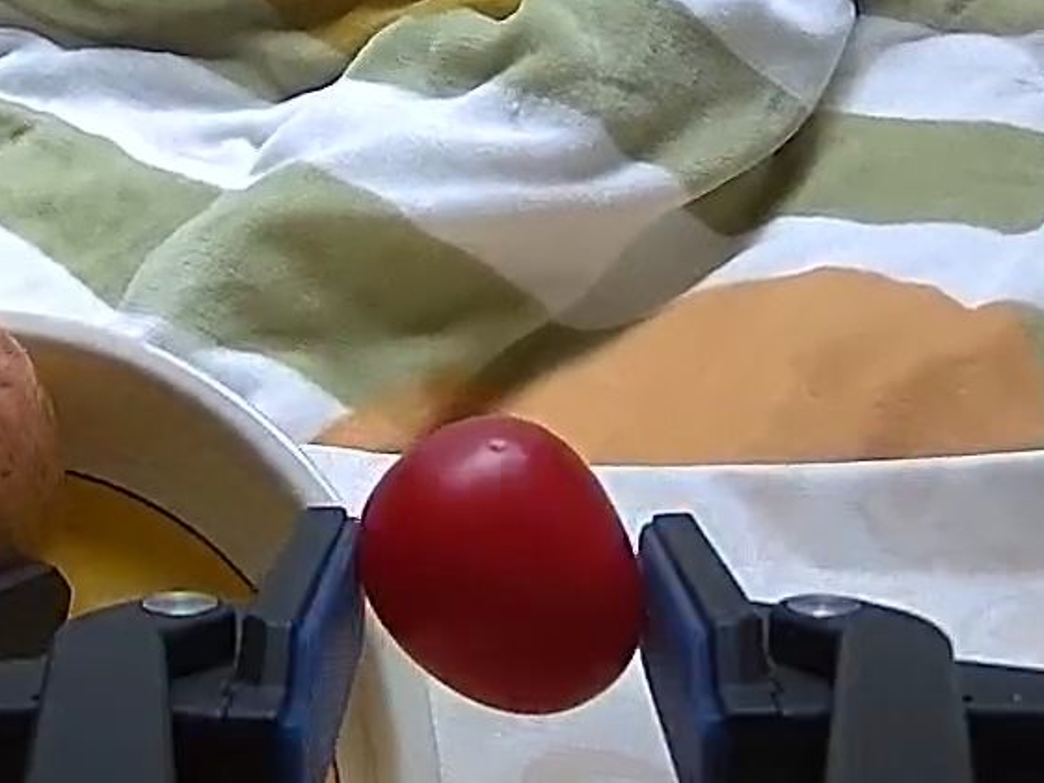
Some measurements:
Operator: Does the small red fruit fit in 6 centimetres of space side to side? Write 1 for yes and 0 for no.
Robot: 1
